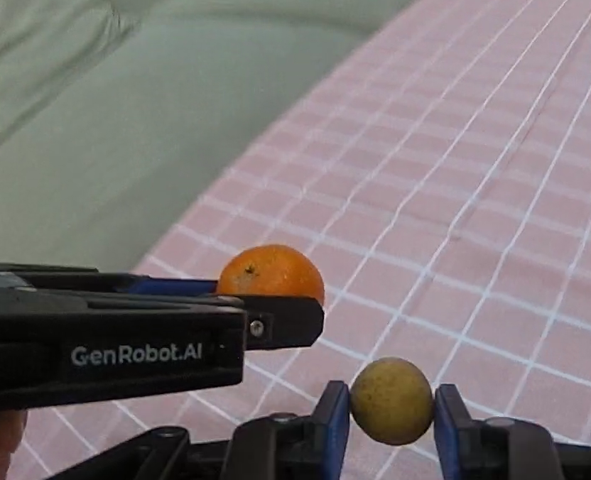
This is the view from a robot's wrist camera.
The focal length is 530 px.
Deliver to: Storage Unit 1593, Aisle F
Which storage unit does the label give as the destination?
Storage Unit 1593
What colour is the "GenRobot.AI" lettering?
The lettering is white.
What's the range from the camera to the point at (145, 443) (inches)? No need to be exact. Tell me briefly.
Roughly 4 inches from the viewpoint.
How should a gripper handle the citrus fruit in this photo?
Hold it gently so that its skin isn't bruised or split.
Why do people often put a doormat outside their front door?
It lets people wipe dirt and water off their shoes before going inside.
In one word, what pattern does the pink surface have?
Checked
